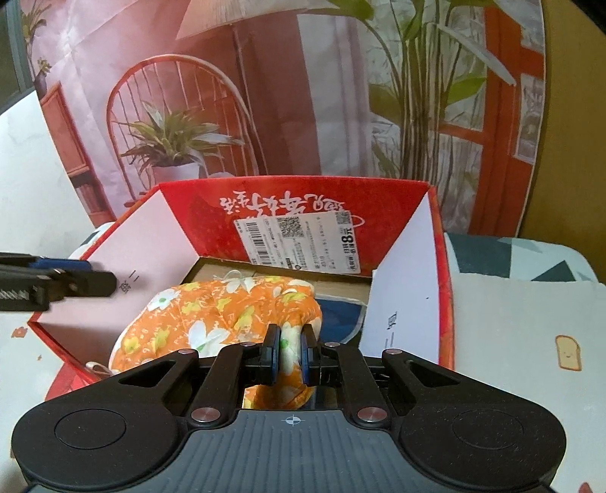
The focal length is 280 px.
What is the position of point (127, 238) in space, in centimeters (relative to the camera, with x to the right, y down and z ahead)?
(-17.8, -2.9, 27.6)

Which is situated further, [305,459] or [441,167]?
[441,167]

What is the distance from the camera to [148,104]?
47.3cm

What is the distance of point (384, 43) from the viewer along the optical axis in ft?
0.977

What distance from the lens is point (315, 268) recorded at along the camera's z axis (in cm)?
31.2

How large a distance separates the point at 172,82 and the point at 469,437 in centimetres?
60.3

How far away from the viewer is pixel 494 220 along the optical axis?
41.2 centimetres

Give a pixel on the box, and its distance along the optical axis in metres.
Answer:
(287, 201), 0.269 metres

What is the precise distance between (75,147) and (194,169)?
1.491 feet

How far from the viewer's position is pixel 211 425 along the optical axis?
0.053m

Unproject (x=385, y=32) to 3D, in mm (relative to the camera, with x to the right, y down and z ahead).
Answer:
(137, -331, 286)

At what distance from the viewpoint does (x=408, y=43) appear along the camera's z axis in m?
0.285

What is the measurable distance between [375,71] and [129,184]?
0.648 metres

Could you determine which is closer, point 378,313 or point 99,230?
point 378,313

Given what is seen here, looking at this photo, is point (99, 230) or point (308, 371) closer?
point (308, 371)

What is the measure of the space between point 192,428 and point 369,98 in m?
0.456

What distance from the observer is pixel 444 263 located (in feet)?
0.485

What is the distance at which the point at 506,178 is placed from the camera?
0.356m
